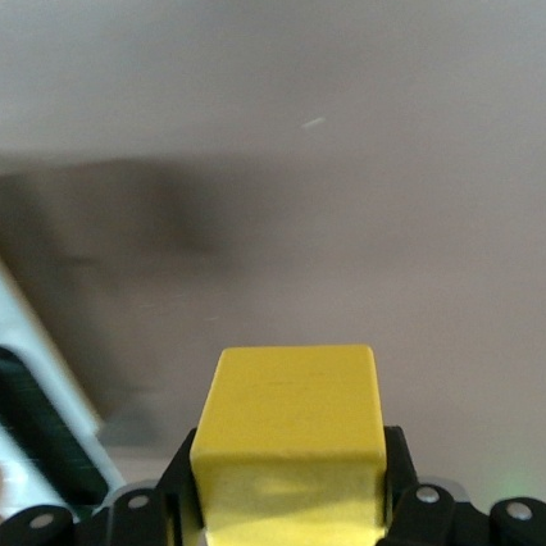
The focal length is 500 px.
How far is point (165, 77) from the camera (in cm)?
35.4
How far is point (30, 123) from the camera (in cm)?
39.1
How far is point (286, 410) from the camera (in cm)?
14.0
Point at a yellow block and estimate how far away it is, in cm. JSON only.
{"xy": [290, 442], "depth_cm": 13.0}
